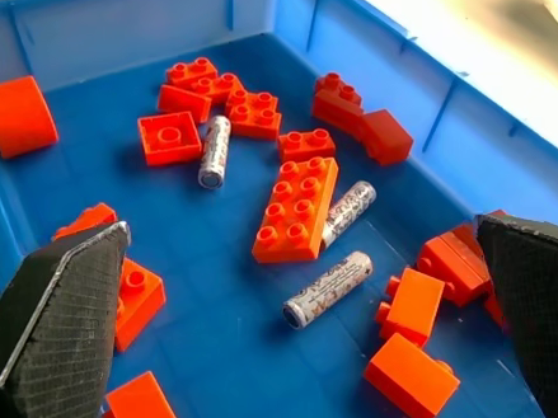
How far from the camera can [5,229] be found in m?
0.17

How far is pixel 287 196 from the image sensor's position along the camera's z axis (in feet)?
0.81

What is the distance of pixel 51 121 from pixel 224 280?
0.408 feet

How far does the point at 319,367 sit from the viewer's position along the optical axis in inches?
7.96

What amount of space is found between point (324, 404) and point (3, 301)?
15.2 centimetres

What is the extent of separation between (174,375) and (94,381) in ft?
0.40

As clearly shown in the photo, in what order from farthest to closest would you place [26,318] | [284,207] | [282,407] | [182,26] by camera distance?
[182,26] → [284,207] → [282,407] → [26,318]

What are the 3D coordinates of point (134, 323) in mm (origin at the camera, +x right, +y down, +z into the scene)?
(-58, 46, 199)

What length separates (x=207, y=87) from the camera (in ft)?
0.97

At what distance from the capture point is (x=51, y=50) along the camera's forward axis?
284 millimetres

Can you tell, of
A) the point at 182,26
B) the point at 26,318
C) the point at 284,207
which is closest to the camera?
the point at 26,318

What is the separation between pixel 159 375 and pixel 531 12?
1.395 ft

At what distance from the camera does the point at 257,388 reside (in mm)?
193

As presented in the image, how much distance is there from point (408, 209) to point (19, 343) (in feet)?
0.75

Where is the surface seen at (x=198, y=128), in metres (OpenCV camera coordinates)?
(-0.046, -0.046, 0.288)

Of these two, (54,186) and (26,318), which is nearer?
(26,318)

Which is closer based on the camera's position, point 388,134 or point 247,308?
point 247,308

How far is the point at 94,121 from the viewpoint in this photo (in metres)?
0.28

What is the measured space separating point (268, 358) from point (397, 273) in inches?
2.97

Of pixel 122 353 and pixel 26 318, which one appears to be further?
pixel 122 353

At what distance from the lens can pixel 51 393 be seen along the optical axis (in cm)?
6.3

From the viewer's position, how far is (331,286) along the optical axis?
21.8cm

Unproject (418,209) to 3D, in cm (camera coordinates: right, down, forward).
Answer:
(7.2, 0.0, 26.4)
